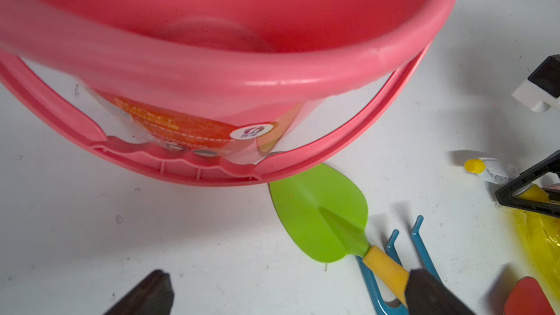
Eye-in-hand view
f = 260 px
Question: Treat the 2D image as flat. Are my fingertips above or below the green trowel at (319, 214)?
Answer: Below

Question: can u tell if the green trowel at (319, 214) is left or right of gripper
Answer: Right

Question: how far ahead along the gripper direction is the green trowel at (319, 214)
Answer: 115 mm

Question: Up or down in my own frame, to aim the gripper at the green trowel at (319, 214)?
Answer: Down

